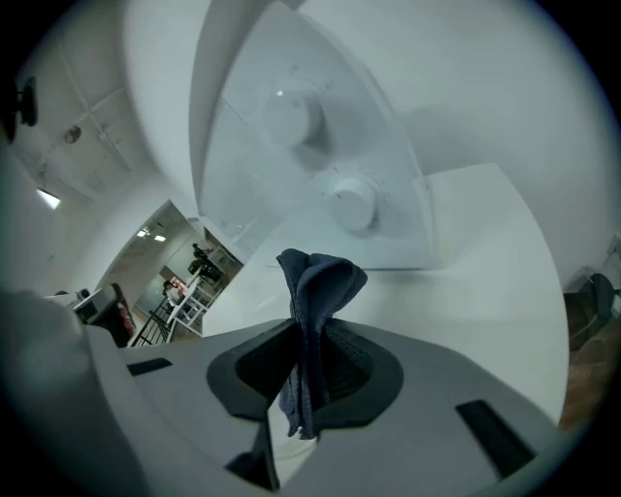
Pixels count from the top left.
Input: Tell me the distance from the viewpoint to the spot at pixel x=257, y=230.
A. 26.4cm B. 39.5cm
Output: A
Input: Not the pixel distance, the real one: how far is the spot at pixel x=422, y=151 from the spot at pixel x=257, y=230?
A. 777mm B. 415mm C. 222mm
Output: B
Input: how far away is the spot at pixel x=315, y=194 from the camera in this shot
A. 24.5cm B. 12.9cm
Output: B
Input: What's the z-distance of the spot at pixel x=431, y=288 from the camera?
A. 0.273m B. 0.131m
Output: B
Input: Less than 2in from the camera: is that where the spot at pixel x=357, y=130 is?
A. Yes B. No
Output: B
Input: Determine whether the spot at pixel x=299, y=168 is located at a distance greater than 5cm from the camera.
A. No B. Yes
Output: B
